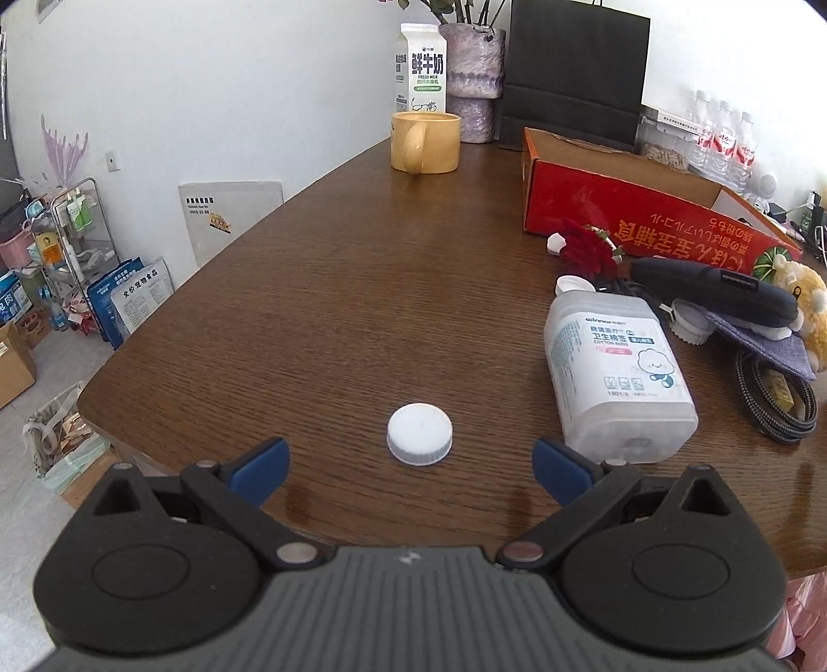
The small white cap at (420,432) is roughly 29 mm across.
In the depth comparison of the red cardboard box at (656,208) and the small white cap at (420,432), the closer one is the small white cap.
